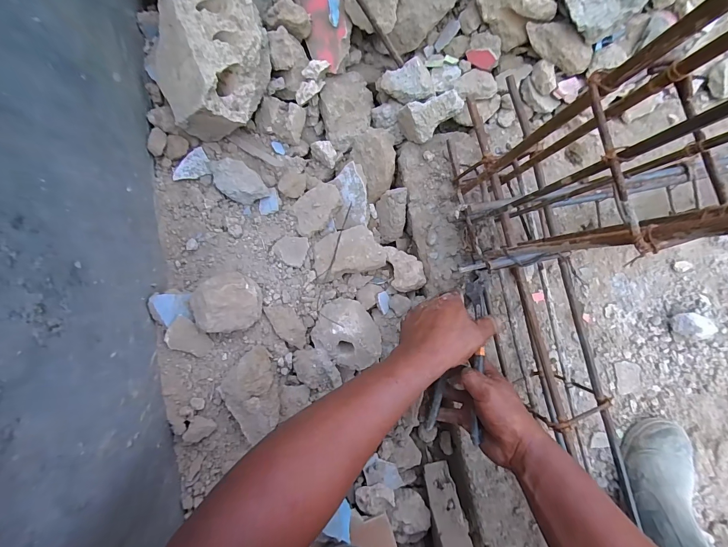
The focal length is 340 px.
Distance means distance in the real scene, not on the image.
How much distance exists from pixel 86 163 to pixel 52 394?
0.228 metres

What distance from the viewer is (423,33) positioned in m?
0.524

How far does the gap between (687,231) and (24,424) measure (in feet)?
1.375

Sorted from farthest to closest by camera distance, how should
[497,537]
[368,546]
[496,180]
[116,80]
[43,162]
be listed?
[497,537] > [368,546] > [116,80] > [496,180] > [43,162]

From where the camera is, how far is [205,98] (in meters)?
0.425

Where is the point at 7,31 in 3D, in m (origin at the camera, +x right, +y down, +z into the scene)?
(-0.299, -0.203, 0.286)

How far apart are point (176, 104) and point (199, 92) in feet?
0.191

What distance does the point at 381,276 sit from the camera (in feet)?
1.797

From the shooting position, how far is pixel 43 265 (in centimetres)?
27.4

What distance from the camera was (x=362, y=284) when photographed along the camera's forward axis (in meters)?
0.534

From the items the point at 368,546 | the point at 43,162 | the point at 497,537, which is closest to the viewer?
the point at 43,162

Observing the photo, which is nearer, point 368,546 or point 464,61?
point 368,546

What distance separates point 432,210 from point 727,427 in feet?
1.891

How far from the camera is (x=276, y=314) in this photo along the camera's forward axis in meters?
0.471

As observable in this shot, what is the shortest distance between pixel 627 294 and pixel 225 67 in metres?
0.678

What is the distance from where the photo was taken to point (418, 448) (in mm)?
577

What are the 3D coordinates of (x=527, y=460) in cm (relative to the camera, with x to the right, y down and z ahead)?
(17.3, 19.8, 36.1)

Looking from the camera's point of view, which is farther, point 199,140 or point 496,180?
point 199,140

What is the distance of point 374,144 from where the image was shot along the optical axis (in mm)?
527

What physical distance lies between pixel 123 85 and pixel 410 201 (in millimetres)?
422

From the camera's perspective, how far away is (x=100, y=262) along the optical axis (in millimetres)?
344

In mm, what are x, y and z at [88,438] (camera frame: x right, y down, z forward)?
(-230, 138, 284)

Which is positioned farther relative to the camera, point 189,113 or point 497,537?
point 497,537
